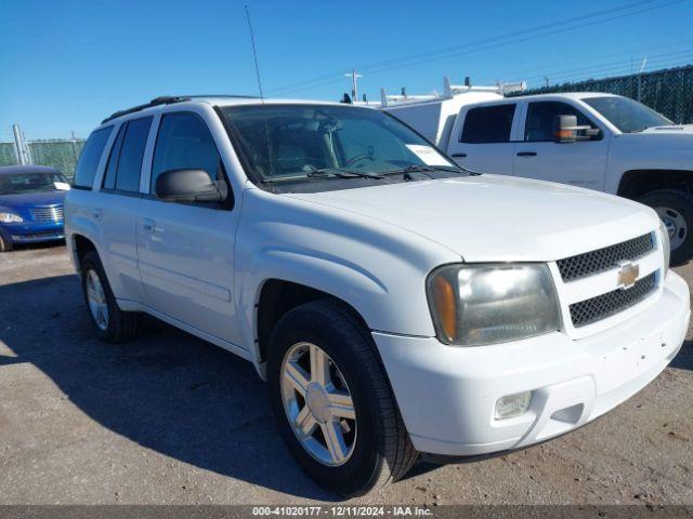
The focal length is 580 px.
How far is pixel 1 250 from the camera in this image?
419 inches

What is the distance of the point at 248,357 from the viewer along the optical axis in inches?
122

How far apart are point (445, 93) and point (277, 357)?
30.0ft

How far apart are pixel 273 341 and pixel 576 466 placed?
1550 mm

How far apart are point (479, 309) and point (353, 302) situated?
0.48m

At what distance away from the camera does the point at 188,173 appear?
2.96 metres

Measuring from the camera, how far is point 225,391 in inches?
150

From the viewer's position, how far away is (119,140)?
14.7 ft

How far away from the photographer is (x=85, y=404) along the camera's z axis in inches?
148

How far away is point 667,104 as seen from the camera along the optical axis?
476 inches

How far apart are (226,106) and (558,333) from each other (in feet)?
7.64

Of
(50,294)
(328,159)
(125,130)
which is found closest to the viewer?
(328,159)

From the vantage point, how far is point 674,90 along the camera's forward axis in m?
11.9

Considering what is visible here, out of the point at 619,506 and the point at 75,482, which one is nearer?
the point at 619,506

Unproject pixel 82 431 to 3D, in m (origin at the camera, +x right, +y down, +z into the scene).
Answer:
(-1.54, 1.01, 3.40)

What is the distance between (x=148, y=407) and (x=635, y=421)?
285cm

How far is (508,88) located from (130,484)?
42.6ft

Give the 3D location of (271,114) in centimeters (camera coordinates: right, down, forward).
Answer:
(-46, -90, 357)

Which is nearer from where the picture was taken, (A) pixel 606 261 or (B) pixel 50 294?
(A) pixel 606 261

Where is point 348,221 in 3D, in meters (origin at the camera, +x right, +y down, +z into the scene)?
(0.01, -0.16, 2.45)

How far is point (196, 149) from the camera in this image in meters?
3.48

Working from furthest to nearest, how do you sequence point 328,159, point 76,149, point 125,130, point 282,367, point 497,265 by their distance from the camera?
point 76,149 > point 125,130 > point 328,159 > point 282,367 > point 497,265

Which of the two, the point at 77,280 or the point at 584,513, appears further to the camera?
the point at 77,280
